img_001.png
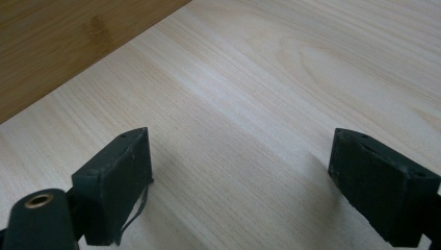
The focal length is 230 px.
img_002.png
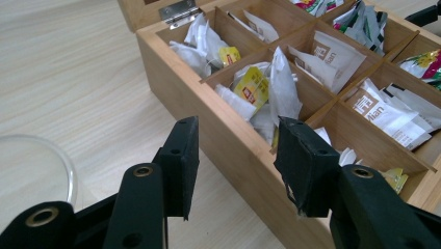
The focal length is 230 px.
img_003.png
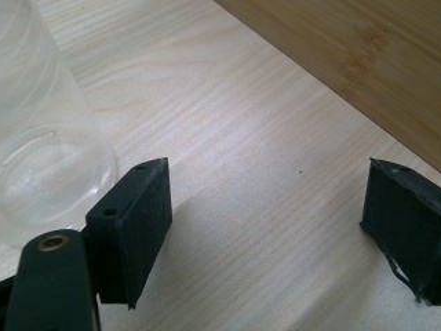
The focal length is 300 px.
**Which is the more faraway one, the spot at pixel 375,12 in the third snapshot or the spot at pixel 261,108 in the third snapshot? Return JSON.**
{"value": "spot at pixel 261,108 in the third snapshot"}

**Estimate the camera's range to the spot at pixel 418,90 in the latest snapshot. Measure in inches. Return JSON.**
{"value_in": 3.8}

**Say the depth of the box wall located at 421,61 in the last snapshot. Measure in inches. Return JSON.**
{"value_in": 3.6}

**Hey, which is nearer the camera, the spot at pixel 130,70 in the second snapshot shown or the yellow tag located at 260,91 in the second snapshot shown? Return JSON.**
{"value": "yellow tag located at 260,91 in the second snapshot shown"}

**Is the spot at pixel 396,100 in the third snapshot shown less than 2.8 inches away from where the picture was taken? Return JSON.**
{"value": false}

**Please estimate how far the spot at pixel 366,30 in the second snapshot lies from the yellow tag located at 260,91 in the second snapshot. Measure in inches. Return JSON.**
{"value_in": 5.3}

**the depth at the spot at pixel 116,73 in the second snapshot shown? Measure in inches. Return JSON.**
{"value_in": 10.3}

